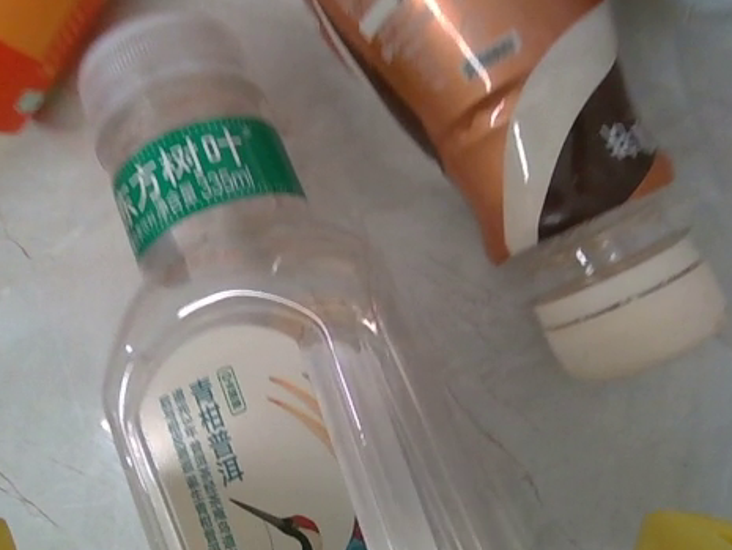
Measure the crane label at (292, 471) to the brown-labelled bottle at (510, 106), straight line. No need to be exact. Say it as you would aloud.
Seven centimetres

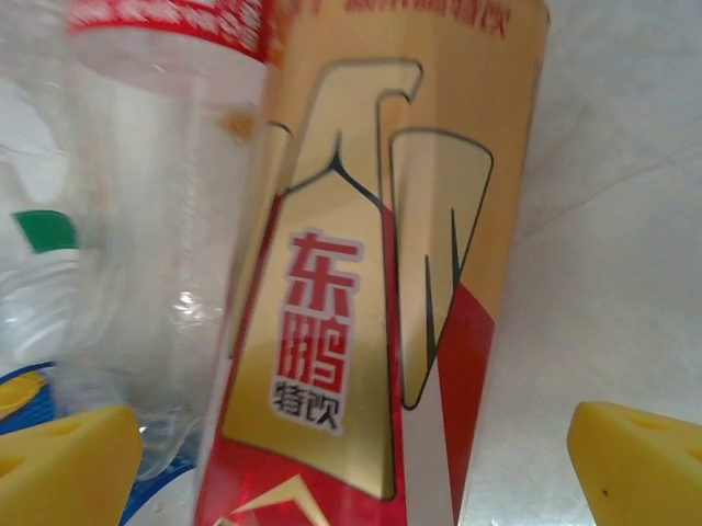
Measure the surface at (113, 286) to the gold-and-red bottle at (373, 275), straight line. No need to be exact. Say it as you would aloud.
Sixteen centimetres

